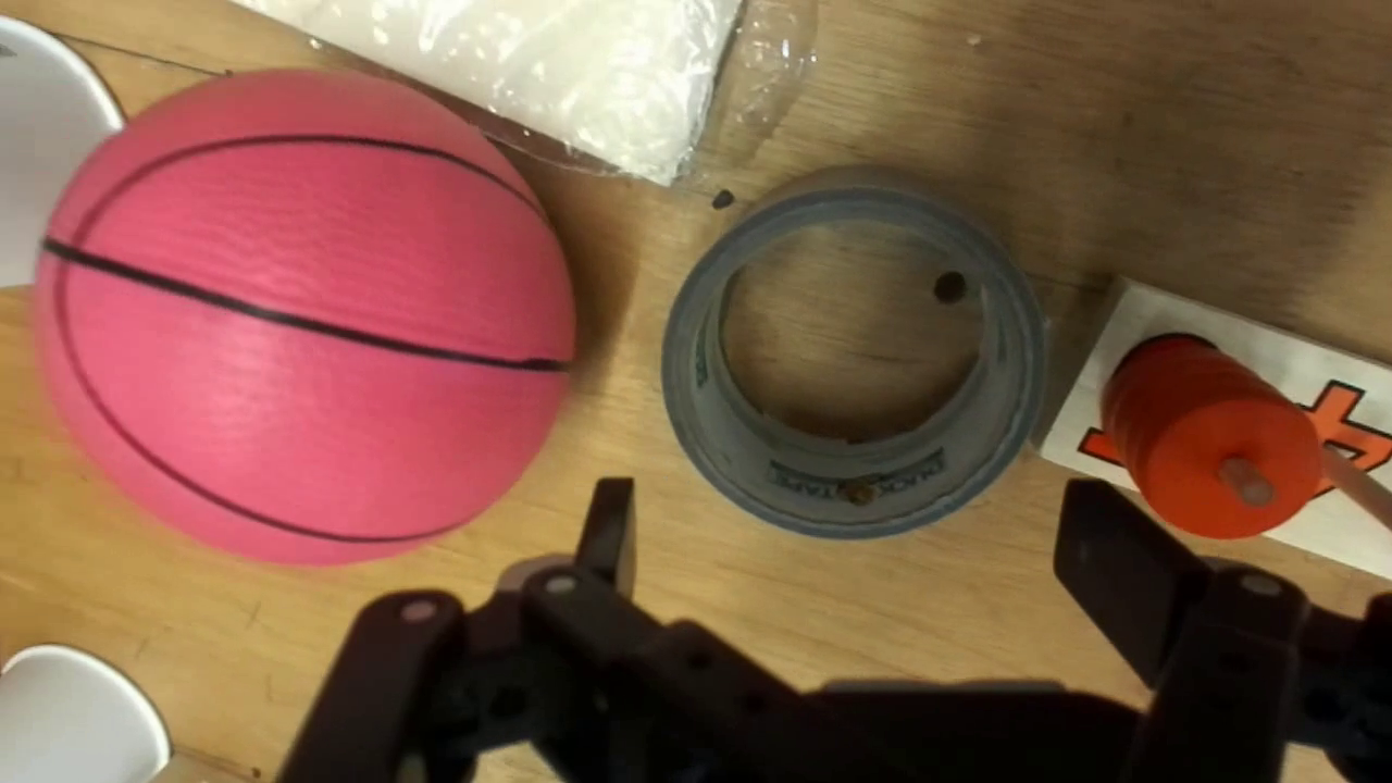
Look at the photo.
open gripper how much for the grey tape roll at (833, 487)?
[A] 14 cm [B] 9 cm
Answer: [B] 9 cm
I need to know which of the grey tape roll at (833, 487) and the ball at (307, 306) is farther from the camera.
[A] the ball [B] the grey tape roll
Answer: [B] the grey tape roll
